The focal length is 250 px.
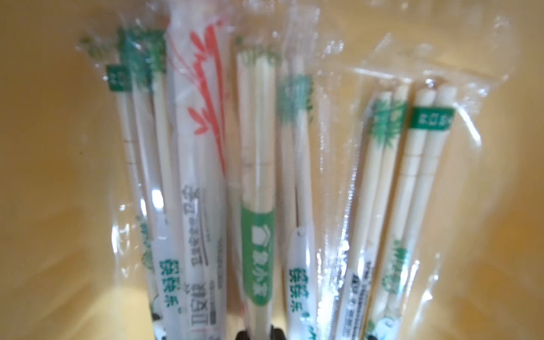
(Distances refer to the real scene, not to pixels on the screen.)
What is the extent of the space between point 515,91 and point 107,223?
0.474 ft

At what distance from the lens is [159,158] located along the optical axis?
84 mm

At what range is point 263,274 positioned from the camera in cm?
8.4

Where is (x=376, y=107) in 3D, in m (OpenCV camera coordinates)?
(0.033, -0.018, 0.082)

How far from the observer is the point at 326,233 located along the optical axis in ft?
0.307

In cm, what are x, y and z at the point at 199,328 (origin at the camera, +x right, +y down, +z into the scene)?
(-2.8, 5.7, 8.9)

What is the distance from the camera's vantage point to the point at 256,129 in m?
0.079

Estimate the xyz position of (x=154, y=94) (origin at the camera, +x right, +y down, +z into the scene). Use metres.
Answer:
(-0.037, -0.022, 0.079)

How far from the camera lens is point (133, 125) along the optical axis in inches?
3.29

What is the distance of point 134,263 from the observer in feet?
0.317

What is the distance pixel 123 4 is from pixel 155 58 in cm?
1.6

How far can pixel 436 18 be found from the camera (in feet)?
0.245

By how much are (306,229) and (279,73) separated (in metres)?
0.051

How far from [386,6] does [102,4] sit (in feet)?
0.265

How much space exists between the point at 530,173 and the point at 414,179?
0.115 ft

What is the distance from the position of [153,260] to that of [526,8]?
0.445 feet

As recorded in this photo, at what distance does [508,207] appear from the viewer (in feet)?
0.287

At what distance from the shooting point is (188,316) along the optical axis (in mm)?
88
